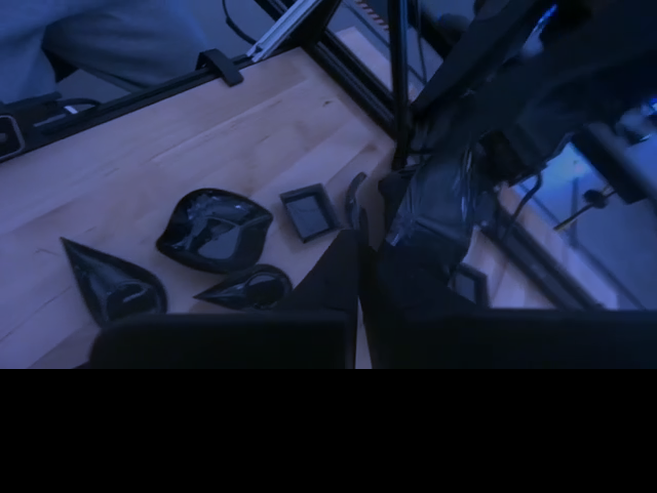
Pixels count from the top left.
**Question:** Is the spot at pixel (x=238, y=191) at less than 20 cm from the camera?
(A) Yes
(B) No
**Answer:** (B) No

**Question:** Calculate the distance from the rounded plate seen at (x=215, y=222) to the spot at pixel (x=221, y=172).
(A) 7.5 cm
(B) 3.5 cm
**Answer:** (A) 7.5 cm

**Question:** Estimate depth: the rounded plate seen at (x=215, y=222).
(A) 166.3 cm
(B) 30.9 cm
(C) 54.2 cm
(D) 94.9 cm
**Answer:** (B) 30.9 cm

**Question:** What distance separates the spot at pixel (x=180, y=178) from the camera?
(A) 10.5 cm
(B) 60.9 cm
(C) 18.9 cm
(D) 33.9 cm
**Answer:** (D) 33.9 cm

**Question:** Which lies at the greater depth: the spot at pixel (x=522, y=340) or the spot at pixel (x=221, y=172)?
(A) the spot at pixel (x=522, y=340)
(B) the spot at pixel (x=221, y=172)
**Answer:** (B) the spot at pixel (x=221, y=172)

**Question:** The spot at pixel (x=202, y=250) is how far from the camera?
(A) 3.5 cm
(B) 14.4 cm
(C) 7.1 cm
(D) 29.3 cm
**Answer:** (D) 29.3 cm

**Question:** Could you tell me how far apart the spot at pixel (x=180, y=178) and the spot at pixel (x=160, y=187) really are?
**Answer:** 2.3 cm.

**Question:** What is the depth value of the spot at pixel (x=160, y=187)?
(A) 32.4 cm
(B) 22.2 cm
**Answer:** (A) 32.4 cm

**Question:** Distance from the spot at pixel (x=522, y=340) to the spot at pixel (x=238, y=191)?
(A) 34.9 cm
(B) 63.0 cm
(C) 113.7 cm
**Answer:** (A) 34.9 cm

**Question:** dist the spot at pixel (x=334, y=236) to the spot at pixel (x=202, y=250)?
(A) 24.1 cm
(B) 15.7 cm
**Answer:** (B) 15.7 cm

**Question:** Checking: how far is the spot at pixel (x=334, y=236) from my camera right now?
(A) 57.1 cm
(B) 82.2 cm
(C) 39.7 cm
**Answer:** (C) 39.7 cm

